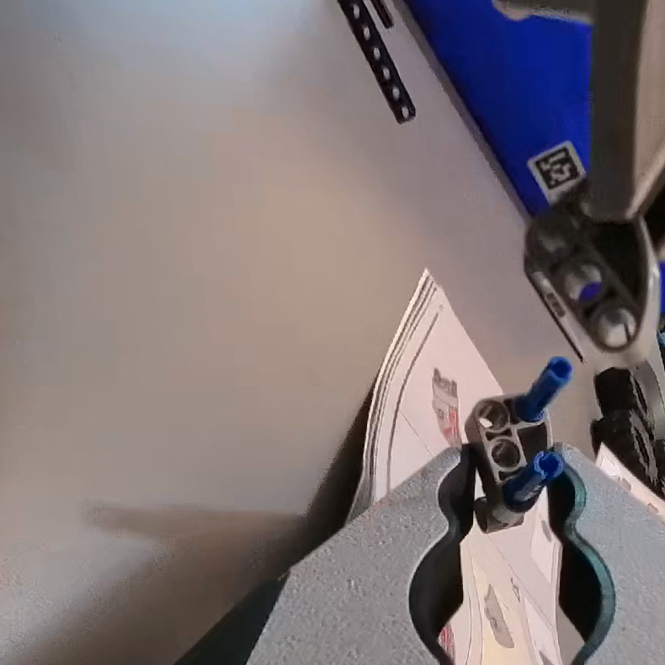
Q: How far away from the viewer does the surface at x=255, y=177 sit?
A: 8.8 in
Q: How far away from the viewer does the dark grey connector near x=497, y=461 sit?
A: 5.0 in
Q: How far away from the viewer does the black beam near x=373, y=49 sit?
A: 13.1 in
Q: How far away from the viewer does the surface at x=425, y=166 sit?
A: 13.6 in
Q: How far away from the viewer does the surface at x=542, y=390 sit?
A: 4.6 in
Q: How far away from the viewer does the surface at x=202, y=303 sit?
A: 7.1 in
